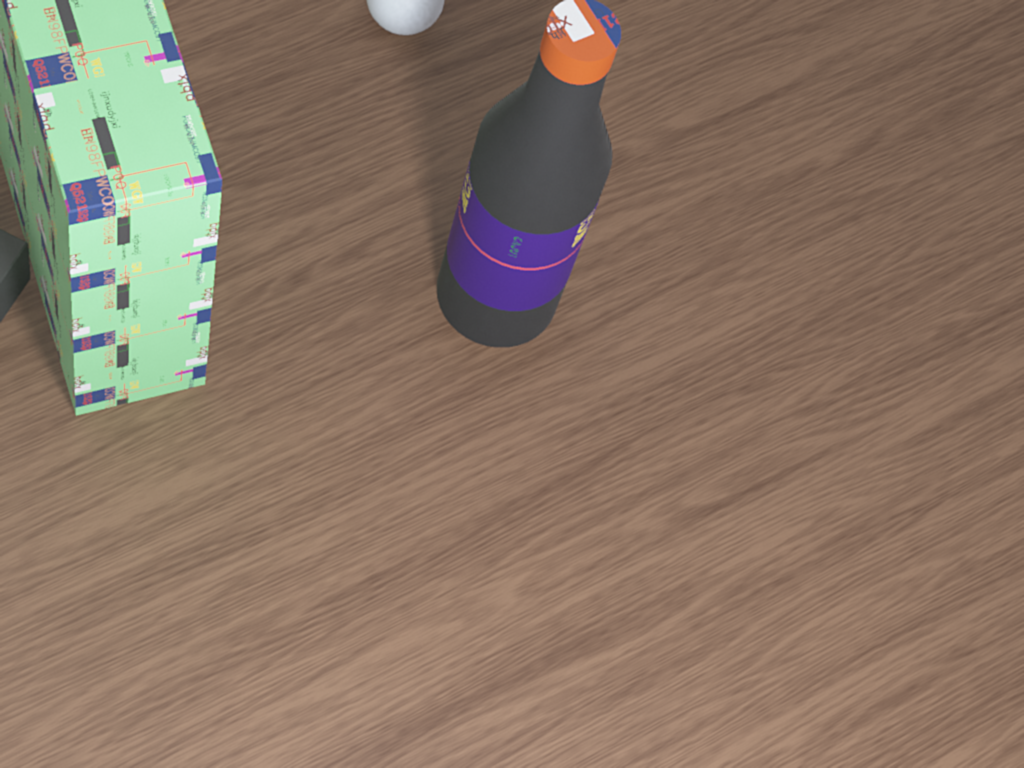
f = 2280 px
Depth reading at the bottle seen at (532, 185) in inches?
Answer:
38
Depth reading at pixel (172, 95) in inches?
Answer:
36
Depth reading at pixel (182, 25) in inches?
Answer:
45
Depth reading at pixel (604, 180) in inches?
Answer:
39
